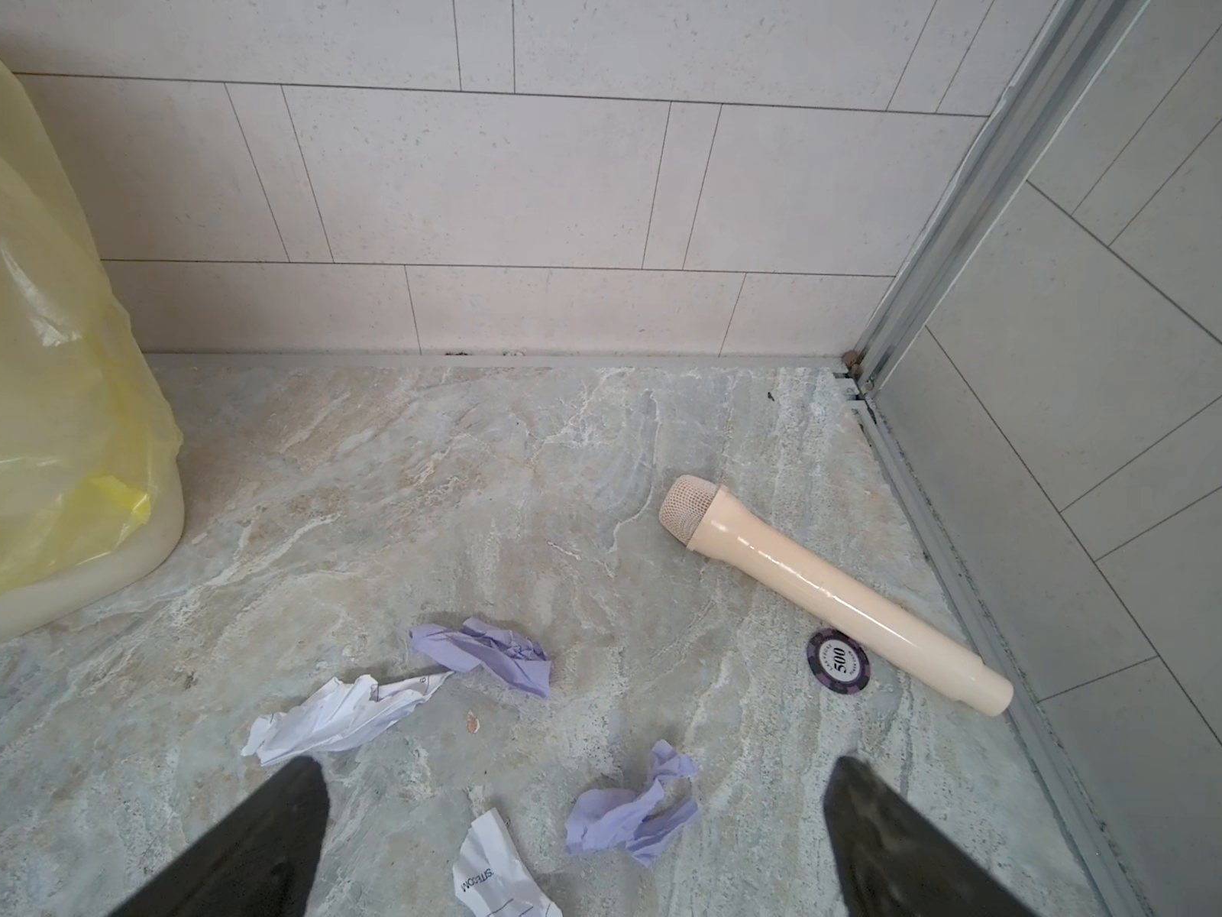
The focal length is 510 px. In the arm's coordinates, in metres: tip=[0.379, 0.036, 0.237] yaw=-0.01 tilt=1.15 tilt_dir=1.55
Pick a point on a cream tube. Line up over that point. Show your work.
Cream tube: pixel (831, 591)
Where the gripper would land: (544, 892)
Error right in the image ≈ 0.186 m
Error up in the image ≈ 0.145 m
Image right, in the arm's axes = (cos(yaw), sin(yaw)) = (cos(-0.01), sin(-0.01)) = (1.000, -0.010)
Image up, in the arm's axes = (-sin(yaw), cos(yaw)) = (0.010, 1.000)
Move = error right × image right + error up × image up = 0.186 × (1.000, -0.010) + 0.145 × (0.010, 1.000) = (0.187, 0.143) m
New position = tip + move = (0.379, 0.036) + (0.187, 0.143) = (0.566, 0.179) m
Length of the move = √(0.187² + 0.143²) = 0.235 m
Already lined up (within 0.02 m)? 0.235 ≥ 0.02, so no
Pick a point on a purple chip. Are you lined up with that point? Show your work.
Purple chip: pixel (838, 663)
Where the gripper would land: (544, 892)
Error right in the image ≈ 0.192 m
Error up in the image ≈ 0.112 m
Image right, in the arm's axes = (cos(yaw), sin(yaw)) = (cos(-0.01), sin(-0.01)) = (1.000, -0.010)
Image up, in the arm's axes = (-sin(yaw), cos(yaw)) = (0.010, 1.000)
Move = error right × image right + error up × image up = 0.192 × (1.000, -0.010) + 0.112 × (0.010, 1.000) = (0.193, 0.110) m
New position = tip + move = (0.379, 0.036) + (0.193, 0.110) = (0.572, 0.146) m
Length of the move = √(0.193² + 0.110²) = 0.222 m
Lined up (within 0.02 m)? 0.222 ≥ 0.02, so no
